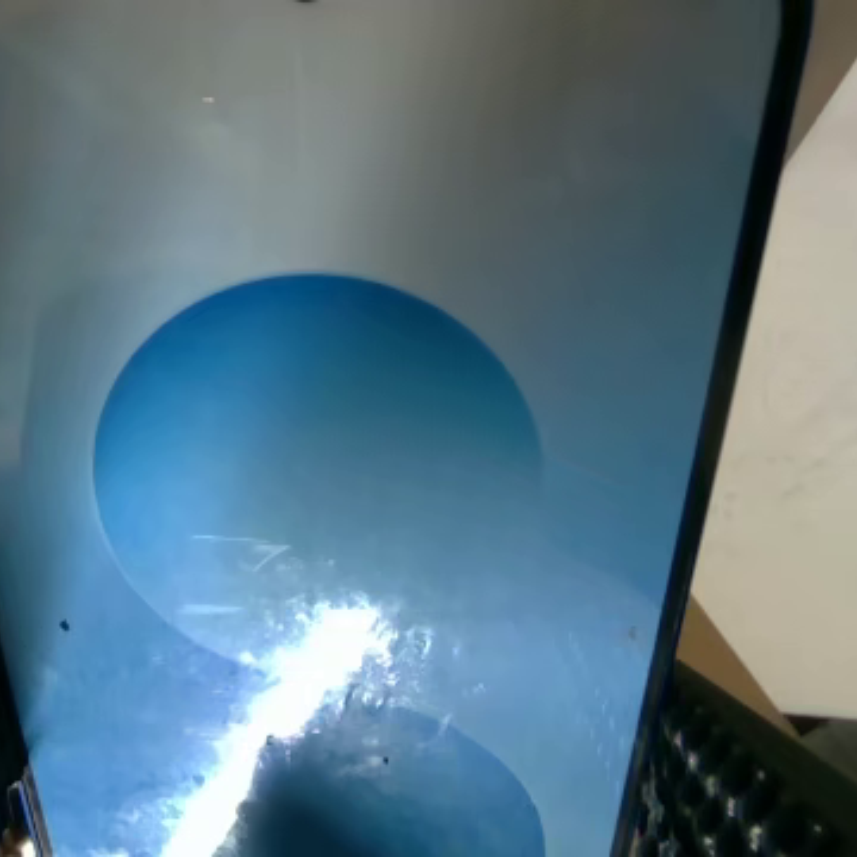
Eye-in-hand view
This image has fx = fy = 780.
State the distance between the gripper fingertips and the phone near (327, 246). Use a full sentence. Measured at the fingertips, my distance to the phone near (327, 246) is 2 in.
